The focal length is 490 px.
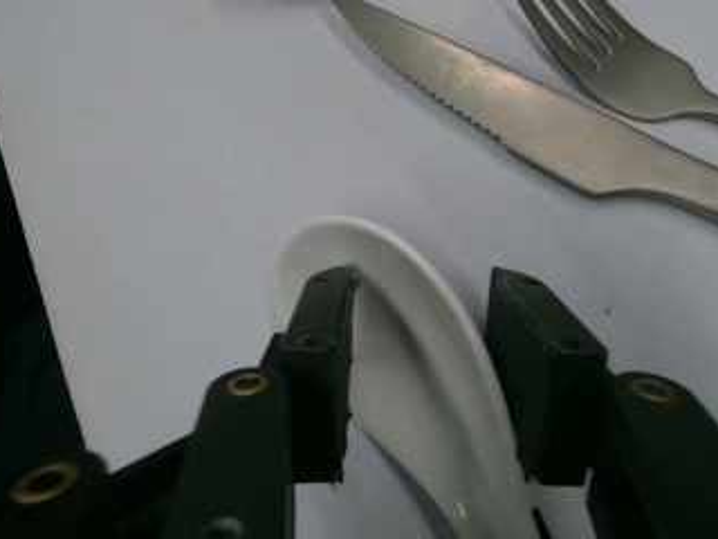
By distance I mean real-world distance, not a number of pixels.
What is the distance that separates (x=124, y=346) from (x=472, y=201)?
0.093 meters

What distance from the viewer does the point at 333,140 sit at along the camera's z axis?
13.2 cm

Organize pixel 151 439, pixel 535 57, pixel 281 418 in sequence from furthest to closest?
pixel 535 57, pixel 151 439, pixel 281 418

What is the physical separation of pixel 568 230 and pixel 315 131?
7.0cm

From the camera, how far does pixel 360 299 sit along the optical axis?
9.6cm

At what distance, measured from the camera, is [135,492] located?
0.199ft

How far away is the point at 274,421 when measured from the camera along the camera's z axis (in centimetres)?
6.0

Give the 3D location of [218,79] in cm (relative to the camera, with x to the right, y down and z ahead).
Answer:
(-4.1, -5.6, 14.5)

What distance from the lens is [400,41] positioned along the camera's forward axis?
0.450ft

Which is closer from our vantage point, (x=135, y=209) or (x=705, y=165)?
(x=705, y=165)

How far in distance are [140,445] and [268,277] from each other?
0.047m

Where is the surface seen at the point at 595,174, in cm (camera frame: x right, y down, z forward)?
(5.7, -2.3, 11.5)

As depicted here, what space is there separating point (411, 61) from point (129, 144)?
0.276ft

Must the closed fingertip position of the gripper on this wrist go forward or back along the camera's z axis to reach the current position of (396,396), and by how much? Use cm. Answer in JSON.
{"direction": "back", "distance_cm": 2.3}

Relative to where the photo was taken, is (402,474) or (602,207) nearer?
(402,474)

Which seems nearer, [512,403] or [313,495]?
[512,403]

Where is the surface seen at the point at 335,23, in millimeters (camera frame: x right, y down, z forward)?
(-7, -74, 146)

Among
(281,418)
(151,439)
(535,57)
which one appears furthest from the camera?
(535,57)

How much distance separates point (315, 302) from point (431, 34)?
93 mm

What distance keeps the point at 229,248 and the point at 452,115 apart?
68 mm

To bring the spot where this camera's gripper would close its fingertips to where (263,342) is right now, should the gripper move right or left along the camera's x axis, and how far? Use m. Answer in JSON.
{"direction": "left", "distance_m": 0.034}

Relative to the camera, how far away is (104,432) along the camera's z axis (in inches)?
4.51

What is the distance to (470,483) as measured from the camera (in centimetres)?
8.3

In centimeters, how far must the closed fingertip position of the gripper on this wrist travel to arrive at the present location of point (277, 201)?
4.4

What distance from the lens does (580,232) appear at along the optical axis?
11.3 centimetres

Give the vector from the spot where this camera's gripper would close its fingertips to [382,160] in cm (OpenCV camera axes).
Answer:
(-0.6, -3.5, 1.5)

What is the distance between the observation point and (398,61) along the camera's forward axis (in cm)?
13.5
